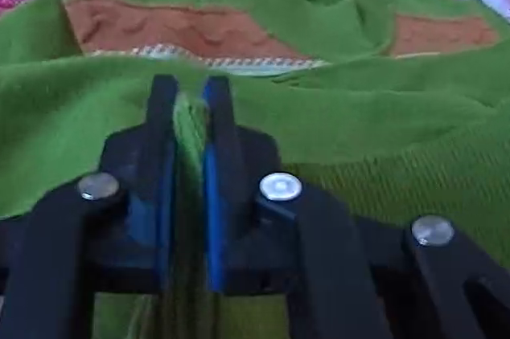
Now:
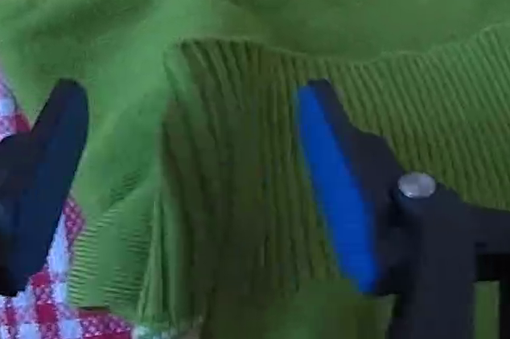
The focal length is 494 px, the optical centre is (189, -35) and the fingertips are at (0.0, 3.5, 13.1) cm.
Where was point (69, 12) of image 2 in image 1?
out of view
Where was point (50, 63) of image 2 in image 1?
out of view
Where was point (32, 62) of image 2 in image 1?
out of view
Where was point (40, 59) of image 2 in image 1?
out of view
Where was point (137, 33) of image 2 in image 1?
[56, 120]
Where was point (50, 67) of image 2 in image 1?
out of view
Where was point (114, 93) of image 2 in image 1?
[32, 169]
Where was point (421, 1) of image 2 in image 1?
[313, 109]
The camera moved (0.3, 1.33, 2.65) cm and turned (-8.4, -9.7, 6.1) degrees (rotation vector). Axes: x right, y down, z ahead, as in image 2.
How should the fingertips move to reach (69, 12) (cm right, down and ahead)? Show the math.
Same point in image 1: out of view, so can't triangulate
Depth by eye ≈ 18.6 cm
Right of the camera = (x - centre x) × depth / focal length = (69 - 189) × 18.6 / 494 = -4.5 cm
Down from the camera = (y - centre y) × depth / focal length = (12 - (-35)) × 18.6 / 494 = 1.8 cm
Offset = (right, down, depth) - fingertips = (-4.5, 1.8, 18.6) - (0.0, 3.5, 13.1) = (-4.5, -1.7, 5.5) cm
Would the fingertips close on that exact spot? no
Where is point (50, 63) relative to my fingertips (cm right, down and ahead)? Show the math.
Same point in image 1: out of view, so can't triangulate
Depth by eye ≈ 17.6 cm
Right of the camera ≈ -5.2 cm
Down from the camera ≈ 3.6 cm
Offset = (right, down, depth) - fingertips = (-5.2, 3.6, 17.6) - (0.0, 3.5, 13.1) = (-5.2, 0.1, 4.5) cm
Would the fingertips close on that exact spot? no
